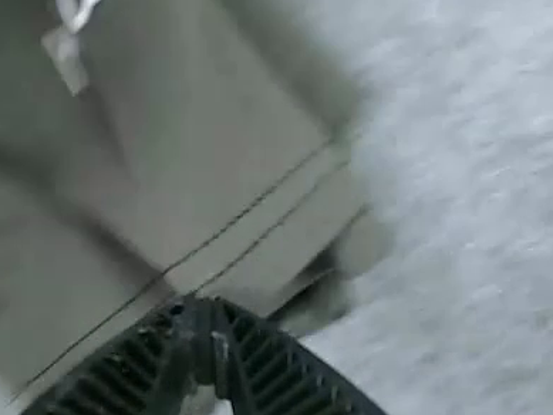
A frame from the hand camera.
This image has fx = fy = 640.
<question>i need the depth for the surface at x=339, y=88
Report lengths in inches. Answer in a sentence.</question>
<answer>Along the camera's viewing axis, the surface at x=339, y=88 is 8.0 in out.</answer>
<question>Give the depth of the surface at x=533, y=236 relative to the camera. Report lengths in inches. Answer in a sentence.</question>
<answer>The surface at x=533, y=236 is at a depth of 8.9 in.</answer>
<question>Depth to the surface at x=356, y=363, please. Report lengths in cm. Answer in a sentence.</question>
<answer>Looking through the camera, the surface at x=356, y=363 is about 23.1 cm away.</answer>
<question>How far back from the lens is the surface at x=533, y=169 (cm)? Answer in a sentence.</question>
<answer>The distance between the lens and the surface at x=533, y=169 is 21.8 cm.</answer>
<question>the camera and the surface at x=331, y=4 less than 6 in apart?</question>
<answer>No.</answer>
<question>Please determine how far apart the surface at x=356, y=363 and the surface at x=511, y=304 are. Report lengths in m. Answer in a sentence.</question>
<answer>A string stretched from the surface at x=356, y=363 to the surface at x=511, y=304 would measure 0.059 m.</answer>
